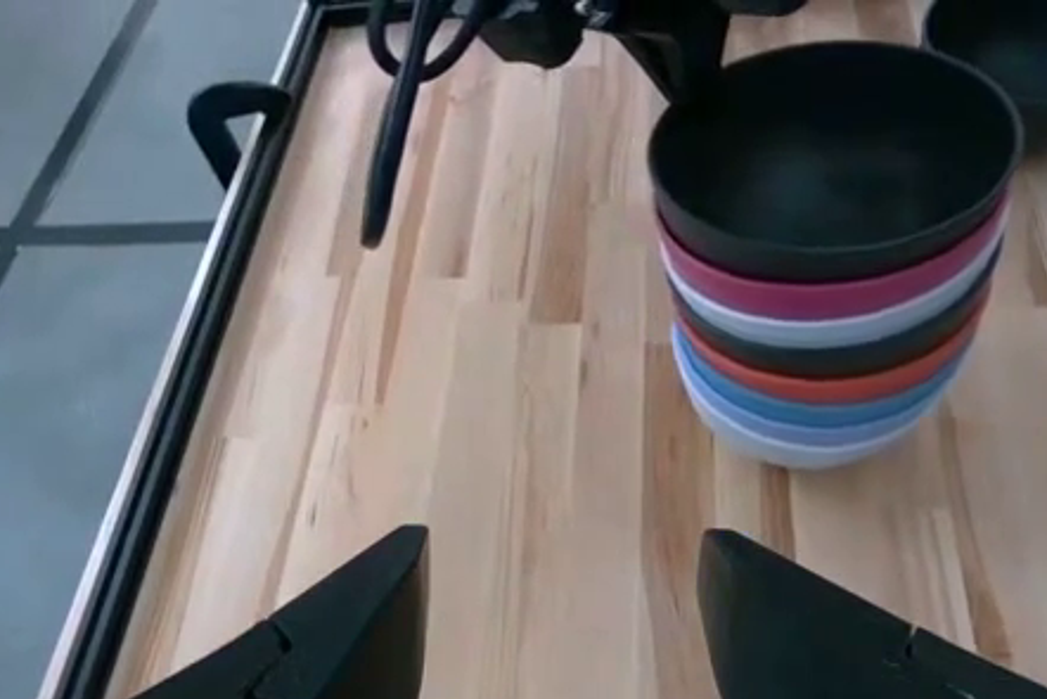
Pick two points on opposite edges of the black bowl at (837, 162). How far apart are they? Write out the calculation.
Physical size ≈ 14.8 cm
Opposite edges: (650, 162), (1017, 162)
Size in pixels = 1017 - 650 = 367 px
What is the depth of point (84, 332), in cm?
185.1
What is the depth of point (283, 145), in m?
0.69
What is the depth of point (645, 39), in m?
0.35
